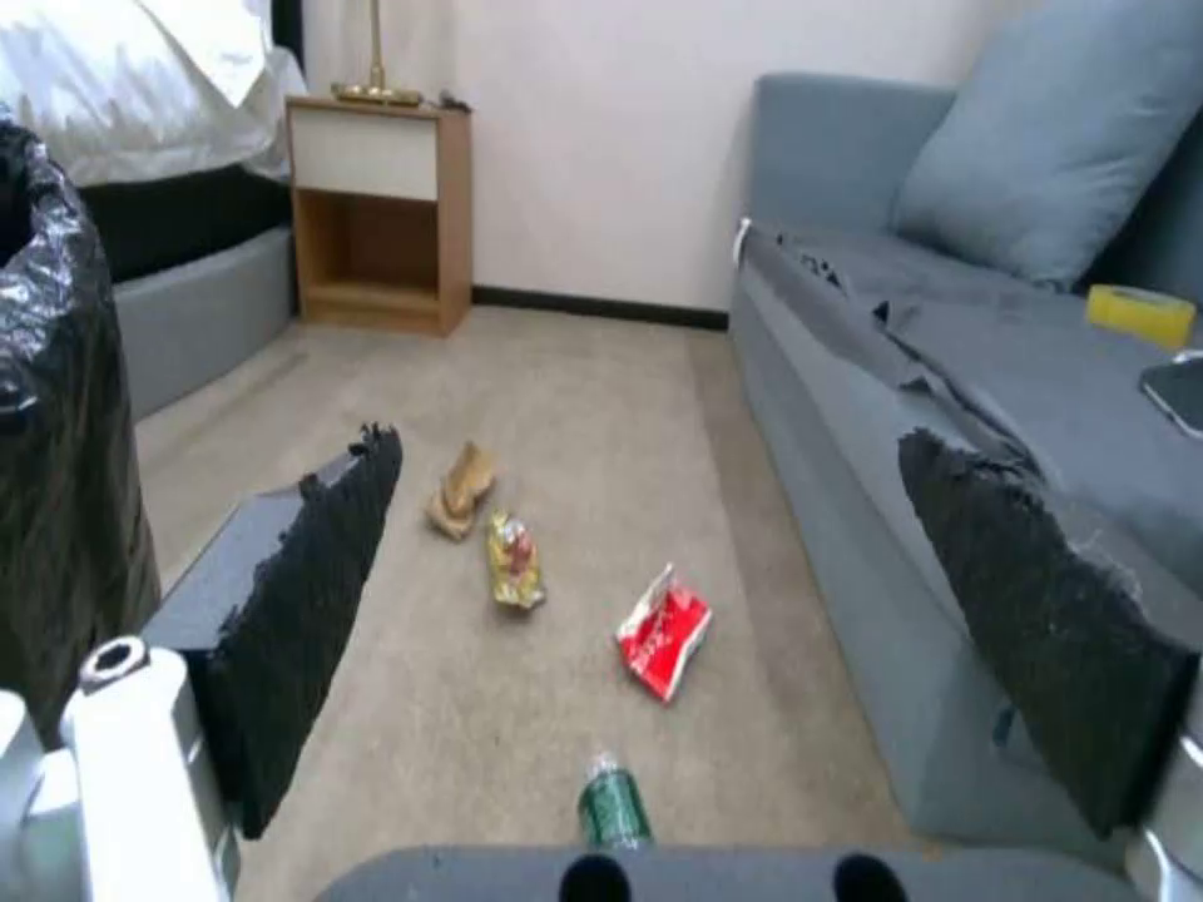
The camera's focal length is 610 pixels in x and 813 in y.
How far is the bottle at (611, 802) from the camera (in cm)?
51.8
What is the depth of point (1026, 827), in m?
0.582
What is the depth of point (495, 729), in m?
0.665
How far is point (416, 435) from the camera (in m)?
1.208
